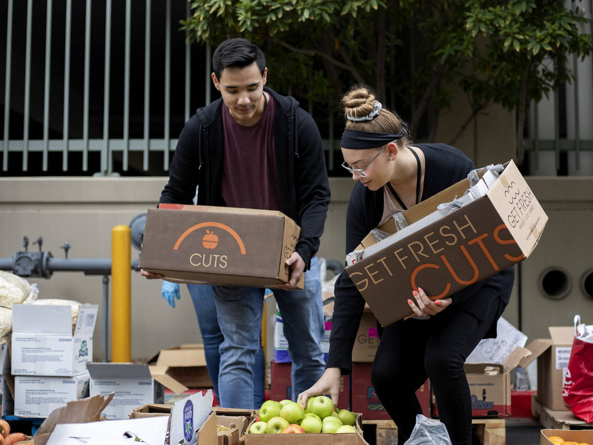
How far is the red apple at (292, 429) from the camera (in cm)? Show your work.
Opposite edges: (281, 432), (305, 432)
Actual span ≈ 7.3 cm
Span in the image = 305 - 281 = 24 px
Focal length ≈ 610 px
Distance = focal length * actual span / span in the image = 610 * 7.3 / 24 = 185.5 cm
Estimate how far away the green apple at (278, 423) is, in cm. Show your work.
Opposite edges: (266, 424), (289, 424)
Actual span ≈ 7.3 cm
Span in the image = 289 - 266 = 23 px
Distance = focal length * actual span / span in the image = 610 * 7.3 / 23 = 193.6 cm
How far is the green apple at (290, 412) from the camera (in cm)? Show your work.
Opposite edges: (279, 413), (303, 413)
Actual span ≈ 7.9 cm
Span in the image = 303 - 279 = 24 px
Distance = focal length * actual span / span in the image = 610 * 7.9 / 24 = 200.8 cm
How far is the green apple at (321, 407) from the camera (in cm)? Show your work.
Opposite edges: (306, 407), (334, 407)
Actual span ≈ 9.7 cm
Span in the image = 334 - 306 = 28 px
Distance = focal length * actual span / span in the image = 610 * 9.7 / 28 = 211.3 cm
